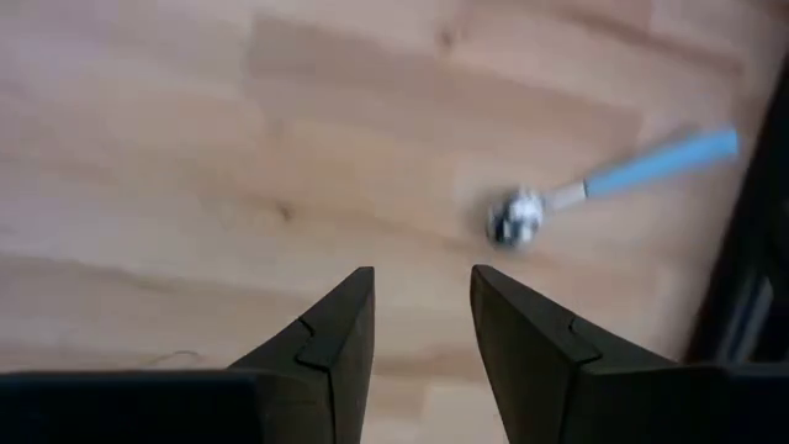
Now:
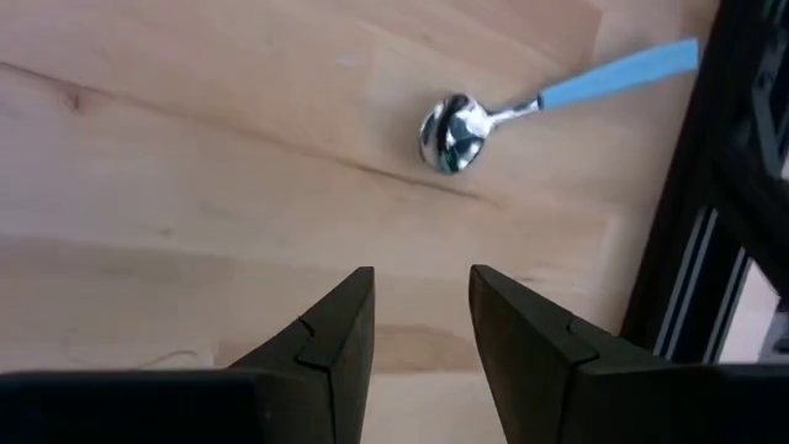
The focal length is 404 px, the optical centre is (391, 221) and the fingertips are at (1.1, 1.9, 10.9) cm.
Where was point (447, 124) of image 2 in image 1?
[507, 211]
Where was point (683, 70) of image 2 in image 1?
[725, 154]
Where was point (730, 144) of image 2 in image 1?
[780, 209]
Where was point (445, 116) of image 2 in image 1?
[506, 205]
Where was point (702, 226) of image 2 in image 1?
[755, 283]
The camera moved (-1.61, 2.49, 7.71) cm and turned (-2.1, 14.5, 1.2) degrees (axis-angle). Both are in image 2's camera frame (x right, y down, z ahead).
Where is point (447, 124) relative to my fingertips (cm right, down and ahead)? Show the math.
Same point in image 1: (507, 211)
Lens distortion: small
Without the rotation = (507, 211) rotated by (2.1, -14.5, -1.2) degrees = (401, 195)
Disparity in y = 195 - 124 = 71 px
Pixels from centre = 195 - 221 = -26 px
Depth = (focal length × move down - pixels from centre × move ahead) / disparity = (404 × 2.49 - (-26) × 7.71) / 71 = (1005.96 - (-200.46)) / 71 = 1206.42 / 71 = 17.0 cm
Right of the camera = (x - centre x) × depth / focal length = (447 - 391) × 17.0 / 404 = 2.4 cm
Down from the camera = (y - centre y) × depth / focal length = (124 - 221) × 17.0 / 404 = -4.1 cm
Offset = (right, down, depth) - fingertips = (2.4, -4.1, 17.0) - (1.1, 1.9, 10.9) = (1.3, -6.0, 6.1) cm
Between the fingers? no
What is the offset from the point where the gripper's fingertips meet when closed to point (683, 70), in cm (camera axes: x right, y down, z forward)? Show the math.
Same point in image 1: (725, 154)
Lens distortion: small
Without the rotation = (725, 154) rotated by (2.1, -14.5, -1.2) degrees = (580, 145)
Disparity in x = 580 - 683 = -103 px
Pixels from centre = 580 - 391 = 189 px
Depth = (focal length × move right - pixels from centre × move ahead) / disparity = (404 × (-1.61) - 189 × 7.71) / (-103) = (-650.44 - 1457.19) / (-103) = -2107.63 / (-103) = 20.5 cm
Right of the camera ≈ 15.1 cm
Down from the camera ≈ -7.8 cm
Offset = (right, down, depth) - fingertips = (15.1, -7.8, 20.5) - (1.1, 1.9, 10.9) = (14.0, -9.7, 9.6) cm
Between the fingers? no
